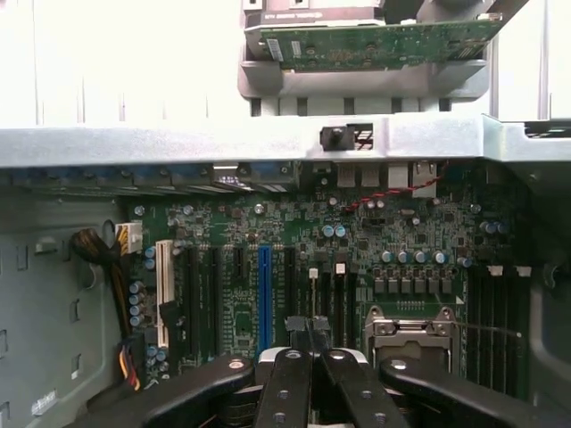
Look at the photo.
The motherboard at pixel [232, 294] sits 293 mm from the camera.
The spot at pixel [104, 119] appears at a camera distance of 314 mm.
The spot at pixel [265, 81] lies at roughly 289 mm from the camera.
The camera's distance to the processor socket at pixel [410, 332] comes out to 279 mm.
